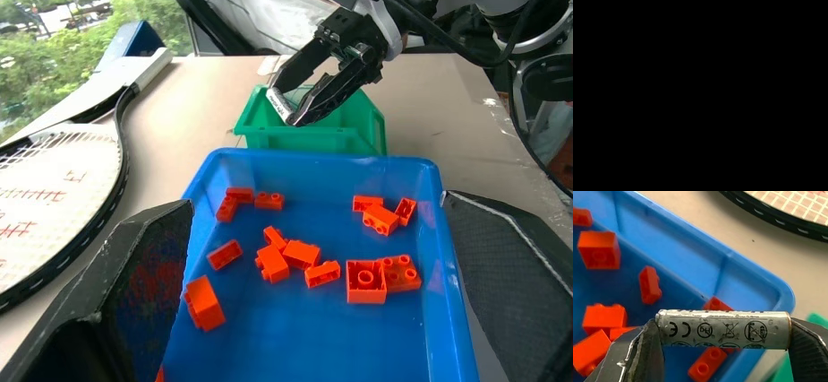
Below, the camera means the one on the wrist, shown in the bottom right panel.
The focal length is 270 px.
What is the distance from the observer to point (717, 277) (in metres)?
0.21

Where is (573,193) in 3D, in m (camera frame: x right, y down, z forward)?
(-0.125, -0.092, 0.264)

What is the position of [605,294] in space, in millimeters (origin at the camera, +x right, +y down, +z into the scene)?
(-80, 6, 225)

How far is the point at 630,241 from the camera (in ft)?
0.83

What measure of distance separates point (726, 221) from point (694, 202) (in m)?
0.04

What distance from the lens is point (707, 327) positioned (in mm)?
96

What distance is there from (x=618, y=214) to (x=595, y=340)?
11.5cm

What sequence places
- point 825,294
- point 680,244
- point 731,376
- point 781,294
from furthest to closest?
point 825,294
point 680,244
point 781,294
point 731,376

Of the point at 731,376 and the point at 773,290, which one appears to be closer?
the point at 731,376

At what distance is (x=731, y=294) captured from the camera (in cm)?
20.7

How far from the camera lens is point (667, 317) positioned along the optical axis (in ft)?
0.32

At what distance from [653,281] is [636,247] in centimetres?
4.7

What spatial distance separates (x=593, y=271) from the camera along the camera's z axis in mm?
238

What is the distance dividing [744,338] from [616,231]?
20.2 cm

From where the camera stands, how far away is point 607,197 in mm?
235

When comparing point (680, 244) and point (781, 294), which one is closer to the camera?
point (781, 294)

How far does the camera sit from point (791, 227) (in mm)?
293

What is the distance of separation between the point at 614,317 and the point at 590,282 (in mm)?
52

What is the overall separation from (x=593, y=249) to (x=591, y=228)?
0.179ft

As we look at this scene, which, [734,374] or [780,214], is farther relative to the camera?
[780,214]

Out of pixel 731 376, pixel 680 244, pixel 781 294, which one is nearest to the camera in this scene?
pixel 731 376

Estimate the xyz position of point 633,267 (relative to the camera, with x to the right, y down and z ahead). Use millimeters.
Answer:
(-61, -16, 242)

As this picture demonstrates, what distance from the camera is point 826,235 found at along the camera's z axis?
11.24 inches
